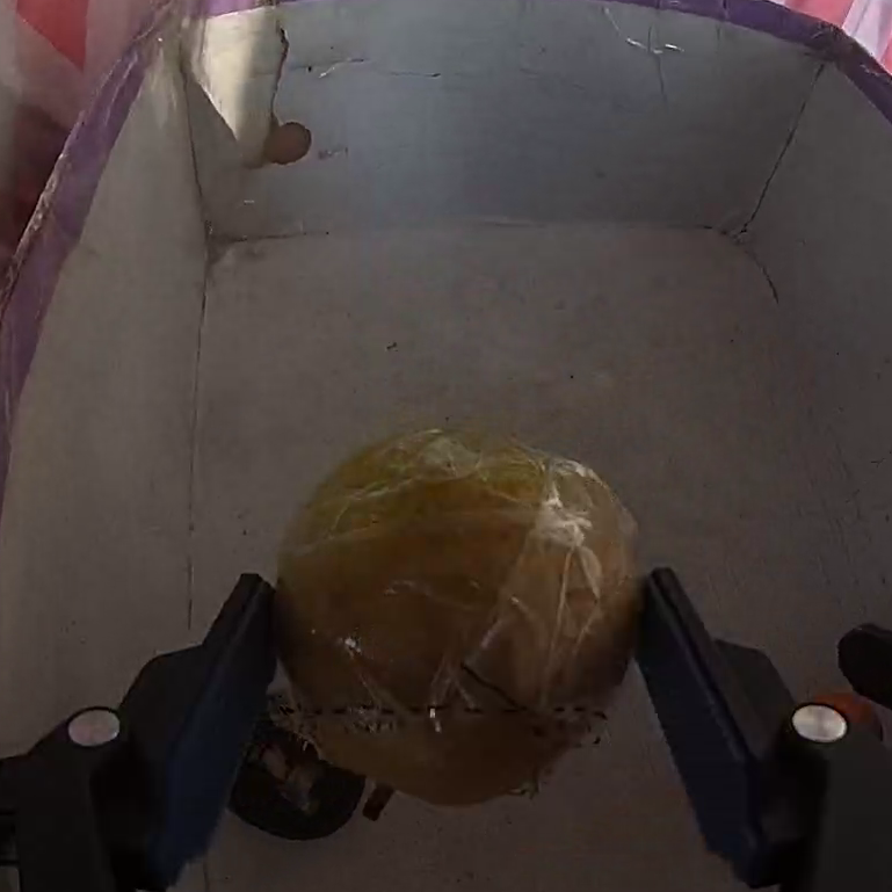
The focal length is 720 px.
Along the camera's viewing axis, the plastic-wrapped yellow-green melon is 93 millimetres out.
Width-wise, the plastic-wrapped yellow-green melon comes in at 54 millimetres.
